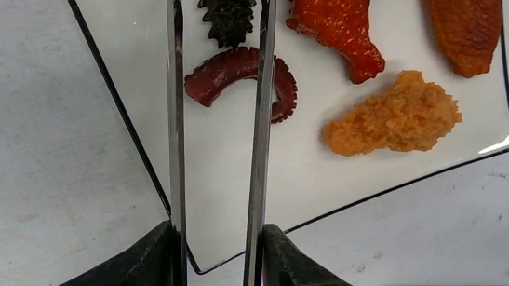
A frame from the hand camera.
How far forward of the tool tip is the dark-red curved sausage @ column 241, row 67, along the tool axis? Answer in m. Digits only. 0.081
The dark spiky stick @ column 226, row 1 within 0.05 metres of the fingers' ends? No.
